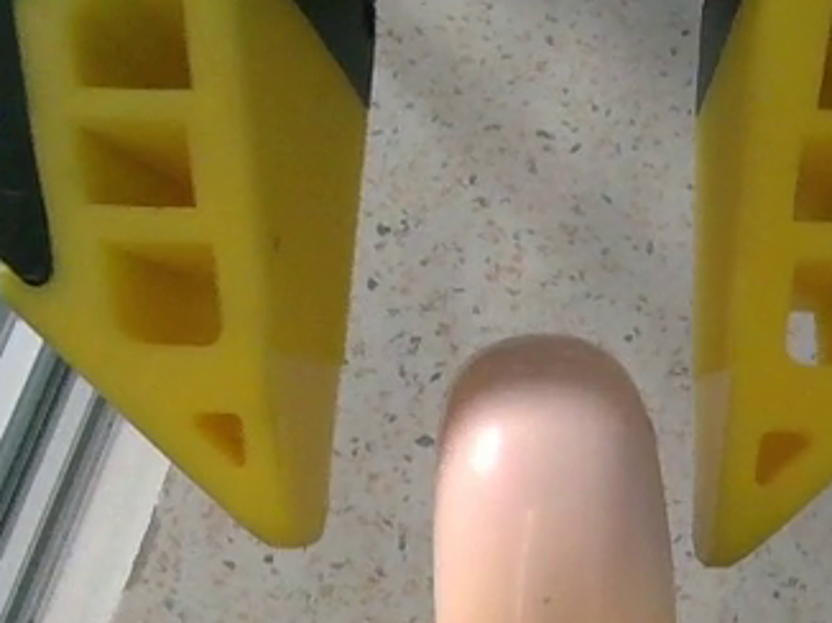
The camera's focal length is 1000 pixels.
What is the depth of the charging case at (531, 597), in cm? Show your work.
True size ≈ 1.9 cm
Edges: (436, 602), (676, 591)
Size in the image = sqrt((676 - 436)^2 + (602 - 591)^2) = 240 px
Distance from the camera = focal length * true size / size in the image = 1000 * 1.9 / 240 = 7.9 cm
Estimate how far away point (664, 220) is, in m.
0.308
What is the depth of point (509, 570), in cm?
7.7
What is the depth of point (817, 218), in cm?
9.6
